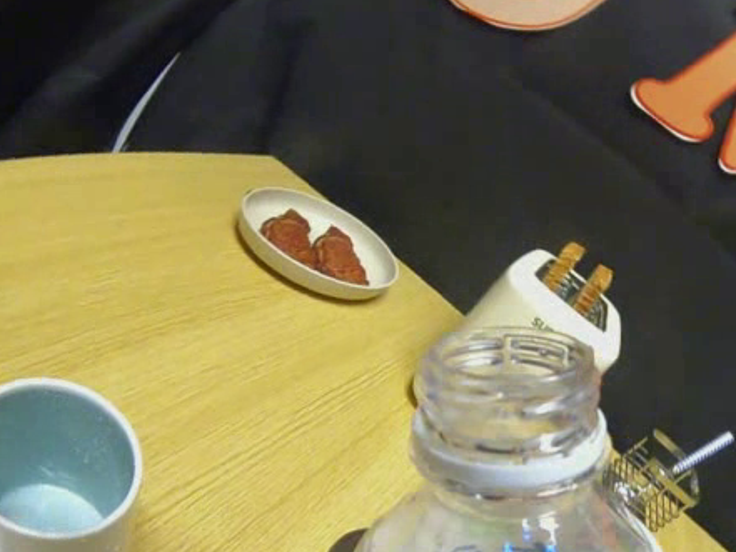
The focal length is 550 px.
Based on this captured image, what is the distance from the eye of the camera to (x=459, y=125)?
0.714 m

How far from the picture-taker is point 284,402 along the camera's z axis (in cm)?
41.5

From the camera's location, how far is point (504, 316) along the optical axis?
1.324ft

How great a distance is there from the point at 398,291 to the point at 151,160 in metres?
0.426

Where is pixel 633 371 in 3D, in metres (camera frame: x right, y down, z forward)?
(0.328, 0.126, 0.612)

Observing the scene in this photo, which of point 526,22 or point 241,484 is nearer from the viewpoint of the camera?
point 241,484

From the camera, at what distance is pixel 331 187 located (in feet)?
2.727

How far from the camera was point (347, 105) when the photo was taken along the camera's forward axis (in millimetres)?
806

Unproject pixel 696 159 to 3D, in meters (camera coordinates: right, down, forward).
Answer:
(0.366, -0.184, 0.557)

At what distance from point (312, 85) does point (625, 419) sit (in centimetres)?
74.0

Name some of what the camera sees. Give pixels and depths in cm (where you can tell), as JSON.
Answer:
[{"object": "white cup", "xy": [42, 507]}, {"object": "wooden table", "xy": [212, 349], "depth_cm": 43.2}, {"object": "white plate", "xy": [316, 244], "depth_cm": 65.2}, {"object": "small wire basket", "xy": [658, 479]}, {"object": "white toaster", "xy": [549, 304], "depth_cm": 40.4}]

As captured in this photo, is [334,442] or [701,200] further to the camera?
[701,200]

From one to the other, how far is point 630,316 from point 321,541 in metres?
0.488

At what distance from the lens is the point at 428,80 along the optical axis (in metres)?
0.736

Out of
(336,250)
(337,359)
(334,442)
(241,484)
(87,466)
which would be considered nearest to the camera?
(87,466)

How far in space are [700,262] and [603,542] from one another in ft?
1.979

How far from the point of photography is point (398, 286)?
28.84 inches

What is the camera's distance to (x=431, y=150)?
73.8 centimetres
